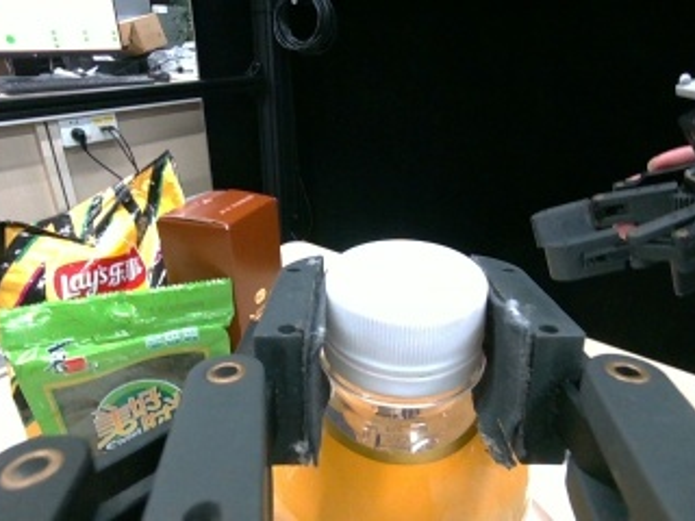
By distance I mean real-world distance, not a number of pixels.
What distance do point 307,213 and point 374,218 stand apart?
258 millimetres

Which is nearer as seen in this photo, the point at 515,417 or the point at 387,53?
the point at 515,417

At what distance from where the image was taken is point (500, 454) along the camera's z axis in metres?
0.08

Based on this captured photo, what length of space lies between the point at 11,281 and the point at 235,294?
0.400 ft

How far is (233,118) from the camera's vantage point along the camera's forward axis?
4.415ft

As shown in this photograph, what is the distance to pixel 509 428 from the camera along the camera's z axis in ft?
0.25

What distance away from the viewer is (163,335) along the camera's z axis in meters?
0.26

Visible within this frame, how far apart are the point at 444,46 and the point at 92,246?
991 millimetres

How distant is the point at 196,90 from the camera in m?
1.20

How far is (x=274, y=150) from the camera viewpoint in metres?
1.39

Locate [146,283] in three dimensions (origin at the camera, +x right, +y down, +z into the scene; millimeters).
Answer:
(-129, 15, 307)

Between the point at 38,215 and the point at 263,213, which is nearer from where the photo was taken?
the point at 263,213

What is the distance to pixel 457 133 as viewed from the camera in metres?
1.13

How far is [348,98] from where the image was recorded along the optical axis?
4.165ft

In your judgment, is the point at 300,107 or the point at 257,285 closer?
the point at 257,285

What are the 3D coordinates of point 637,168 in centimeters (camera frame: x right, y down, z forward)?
(58.8, -18.7, 93.7)

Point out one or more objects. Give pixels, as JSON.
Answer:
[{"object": "white cap", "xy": [405, 315]}]

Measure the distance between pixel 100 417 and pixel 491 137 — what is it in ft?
3.33
